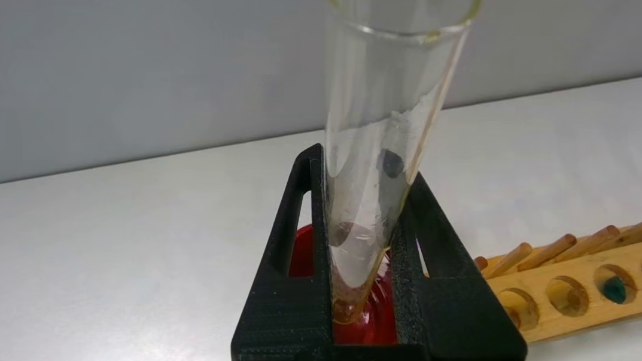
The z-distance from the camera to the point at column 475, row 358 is 7 cm.
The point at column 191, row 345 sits 28 cm from the camera.
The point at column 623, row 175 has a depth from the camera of 35 cm.
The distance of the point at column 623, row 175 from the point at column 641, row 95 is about 12 cm.
